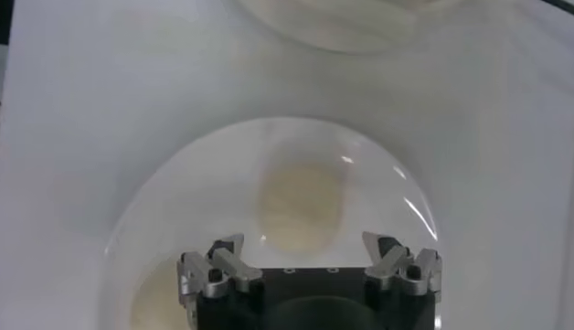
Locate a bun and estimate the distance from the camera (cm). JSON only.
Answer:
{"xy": [299, 207], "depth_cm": 27.4}

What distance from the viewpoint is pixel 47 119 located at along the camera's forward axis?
0.24 m

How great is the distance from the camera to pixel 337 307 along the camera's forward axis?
13.0cm

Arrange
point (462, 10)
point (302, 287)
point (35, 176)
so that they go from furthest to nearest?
point (462, 10), point (35, 176), point (302, 287)

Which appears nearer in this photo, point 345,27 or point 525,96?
point 345,27

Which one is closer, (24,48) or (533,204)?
(24,48)

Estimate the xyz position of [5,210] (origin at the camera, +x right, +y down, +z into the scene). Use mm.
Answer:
(-222, 36, 240)

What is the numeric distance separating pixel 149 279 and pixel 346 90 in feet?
0.79

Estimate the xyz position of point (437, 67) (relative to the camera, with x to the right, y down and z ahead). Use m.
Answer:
(0.149, -0.096, 0.297)

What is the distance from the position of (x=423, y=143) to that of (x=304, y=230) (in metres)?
0.14

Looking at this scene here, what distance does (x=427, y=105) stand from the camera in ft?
0.97

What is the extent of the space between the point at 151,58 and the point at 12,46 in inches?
4.07

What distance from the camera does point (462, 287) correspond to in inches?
11.87

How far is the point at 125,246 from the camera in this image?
250 mm

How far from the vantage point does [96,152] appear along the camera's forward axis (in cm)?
25.0

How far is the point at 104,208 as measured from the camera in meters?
0.25

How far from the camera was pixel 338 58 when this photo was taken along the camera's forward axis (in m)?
0.28

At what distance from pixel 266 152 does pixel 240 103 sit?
48 millimetres
